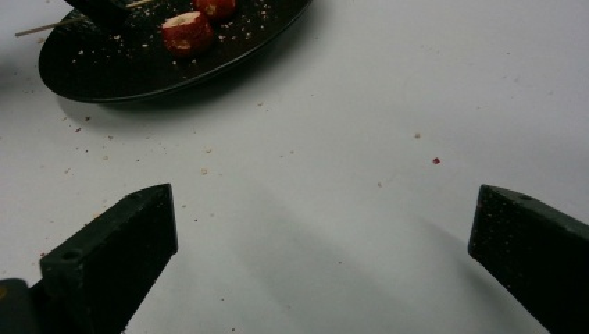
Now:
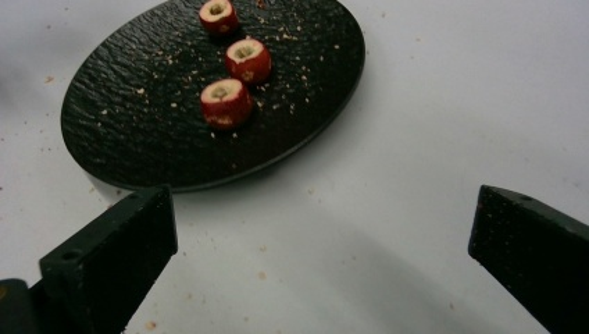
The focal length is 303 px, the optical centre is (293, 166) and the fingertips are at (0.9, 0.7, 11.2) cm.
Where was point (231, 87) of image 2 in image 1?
[191, 15]
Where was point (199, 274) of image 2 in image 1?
[149, 175]
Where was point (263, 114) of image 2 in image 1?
[222, 44]
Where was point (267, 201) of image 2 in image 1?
[219, 115]
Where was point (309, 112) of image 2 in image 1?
[261, 34]
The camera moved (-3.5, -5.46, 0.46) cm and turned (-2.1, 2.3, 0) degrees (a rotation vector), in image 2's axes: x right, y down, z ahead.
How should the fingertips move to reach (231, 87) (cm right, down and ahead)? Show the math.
Match in image 1: (191, 15)
Lens distortion: small
Corrected for the turn = (191, 15) rotated by (2.1, -2.3, 0) degrees = (175, -1)
Parallax in y = -1 − 87 = -88 px
Pixels from centre = -1 − 166 = -167 px
Depth = (focal length × move down − pixels from centre × move ahead) ÷ parallax = (303 × (-5.46) − (-167) × 0.46) ÷ (-88) = (-1654.38 − (-76.82)) ÷ (-88) = -1577.56 ÷ (-88) = 17.9 cm
Right of the camera = (x − centre x) × depth ÷ focal length = (231 − 293) × 17.9 ÷ 303 = -3.7 cm
Down from the camera = (y − centre y) × depth ÷ focal length = (87 − 166) × 17.9 ÷ 303 = -4.7 cm
Offset = (right, down, depth) − fingertips = (-3.7, -4.7, 17.9) − (0.9, 0.7, 11.2) = (-4.6, -5.4, 6.7) cm
Between the fingers? no
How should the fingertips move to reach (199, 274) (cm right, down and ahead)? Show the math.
Match in image 1: (149, 175)
Lens distortion: small
Corrected for the turn = (149, 175) rotated by (2.1, -2.3, 0) degrees = (134, 164)
Parallax in y = 164 − 274 = -110 px
Pixels from centre = 164 − 166 = -2 px
Depth = (focal length × move down − pixels from centre × move ahead) ÷ parallax = (303 × (-5.46) − (-2) × 0.46) ÷ (-110) = (-1654.38 − (-0.92)) ÷ (-110) = -1653.46 ÷ (-110) = 15.0 cm
Right of the camera = (x − centre x) × depth ÷ focal length = (199 − 293) × 15.0 ÷ 303 = -4.7 cm
Down from the camera = (y − centre y) × depth ÷ focal length = (274 − 166) × 15.0 ÷ 303 = 5.3 cm
Offset = (right, down, depth) − fingertips = (-4.7, 5.3, 15.0) − (0.9, 0.7, 11.2) = (-5.6, 4.6, 3.8) cm
Between the fingers? no
